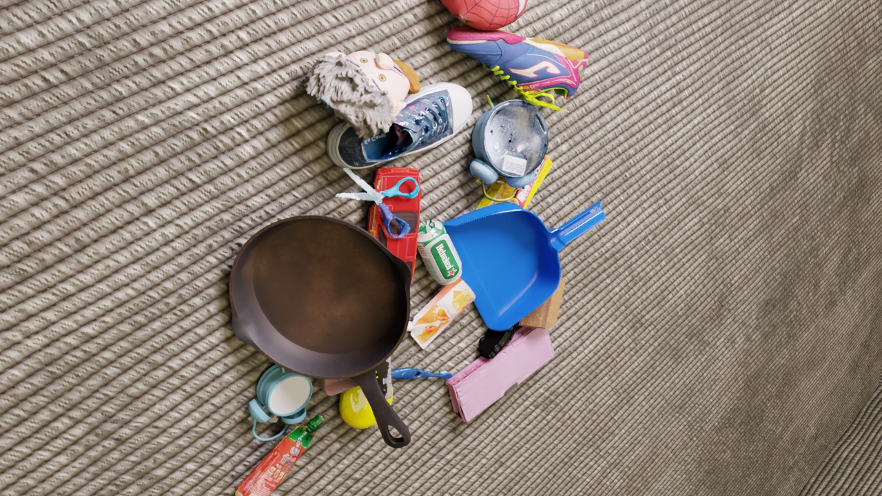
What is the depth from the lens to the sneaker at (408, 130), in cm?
86.7
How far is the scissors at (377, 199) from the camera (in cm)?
85.3
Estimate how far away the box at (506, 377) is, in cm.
115.5
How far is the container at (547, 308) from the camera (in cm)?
114.0
